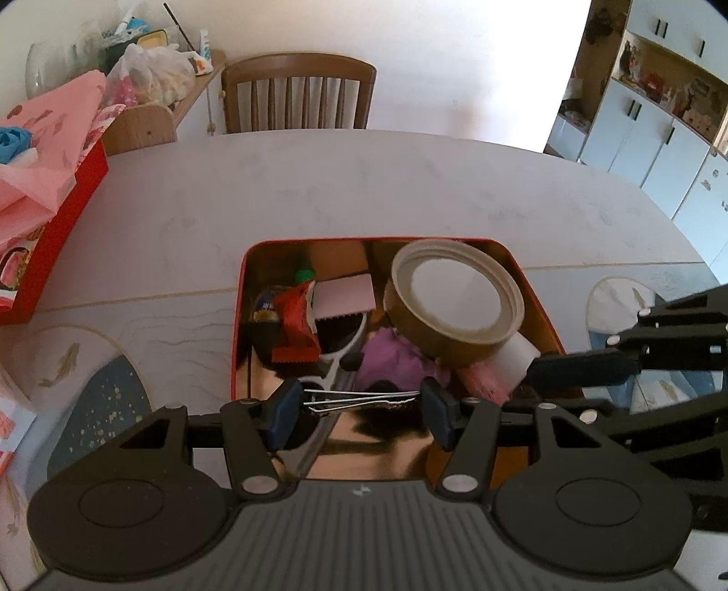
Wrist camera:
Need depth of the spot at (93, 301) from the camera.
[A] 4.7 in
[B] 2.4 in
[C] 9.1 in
C
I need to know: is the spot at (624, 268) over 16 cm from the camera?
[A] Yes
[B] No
A
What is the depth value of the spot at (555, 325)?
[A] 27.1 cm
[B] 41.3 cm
A
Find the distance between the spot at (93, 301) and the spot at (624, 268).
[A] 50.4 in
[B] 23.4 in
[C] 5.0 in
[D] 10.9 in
B
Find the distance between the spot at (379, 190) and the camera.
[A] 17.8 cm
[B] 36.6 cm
B
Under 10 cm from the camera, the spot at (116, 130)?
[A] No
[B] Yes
A
